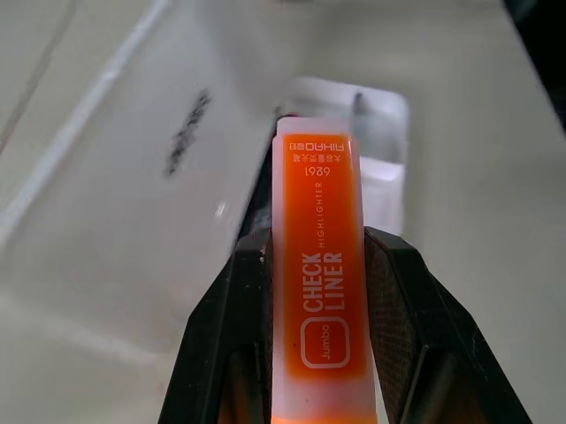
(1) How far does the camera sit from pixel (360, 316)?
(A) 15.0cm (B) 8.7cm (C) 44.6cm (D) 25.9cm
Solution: B
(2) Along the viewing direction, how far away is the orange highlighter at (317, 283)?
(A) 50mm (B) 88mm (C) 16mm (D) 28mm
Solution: B
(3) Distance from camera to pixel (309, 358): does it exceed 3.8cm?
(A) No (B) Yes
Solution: B
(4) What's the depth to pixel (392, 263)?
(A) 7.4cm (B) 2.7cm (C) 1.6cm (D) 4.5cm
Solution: A
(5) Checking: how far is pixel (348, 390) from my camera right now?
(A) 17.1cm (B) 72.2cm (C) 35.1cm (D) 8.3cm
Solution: D
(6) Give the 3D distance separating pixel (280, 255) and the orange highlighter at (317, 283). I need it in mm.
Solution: 12mm.
